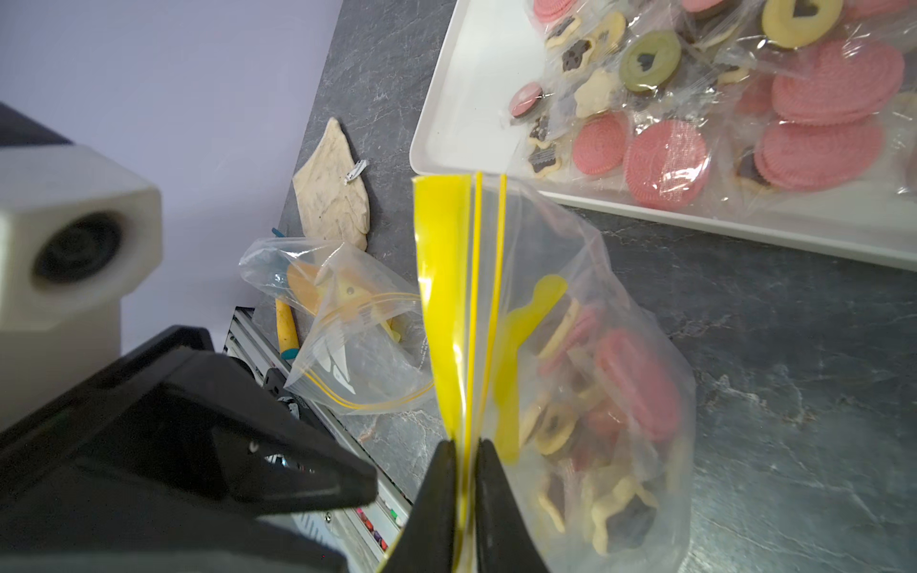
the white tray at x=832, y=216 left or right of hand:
Right
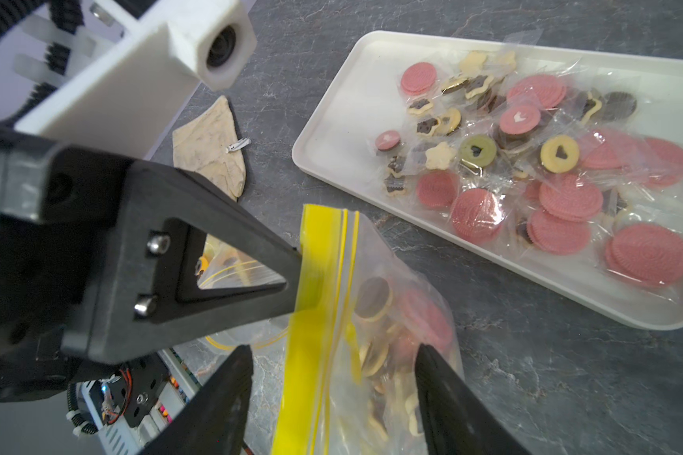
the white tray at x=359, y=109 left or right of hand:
Right
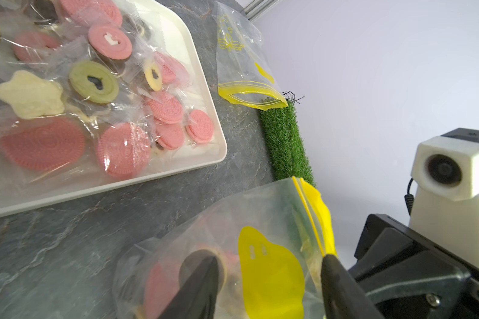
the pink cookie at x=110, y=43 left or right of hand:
Left
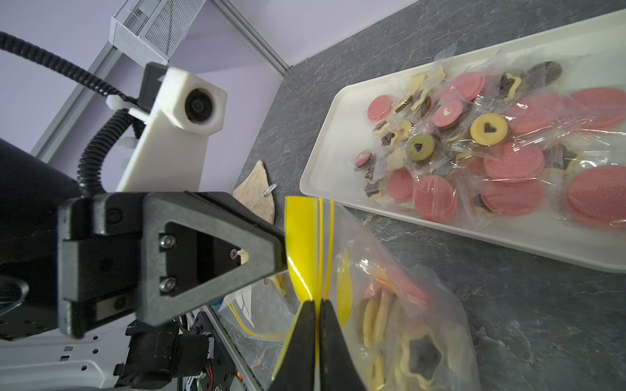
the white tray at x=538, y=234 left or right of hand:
Right
